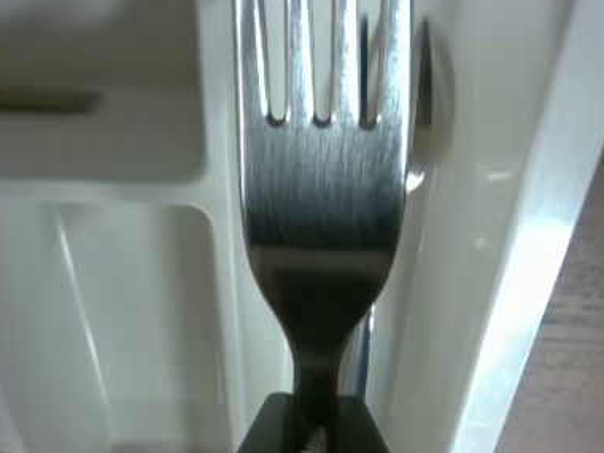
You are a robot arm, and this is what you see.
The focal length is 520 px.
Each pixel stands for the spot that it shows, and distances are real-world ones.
What distance separates point (x=94, y=229) from point (x=56, y=139)? 5.3 centimetres or so.
Looking at this photo, what's the depth of point (x=579, y=394)? 24.0 centimetres, roughly.
Need depth of point (x=96, y=0) from the camera. That's 15.1 centimetres.
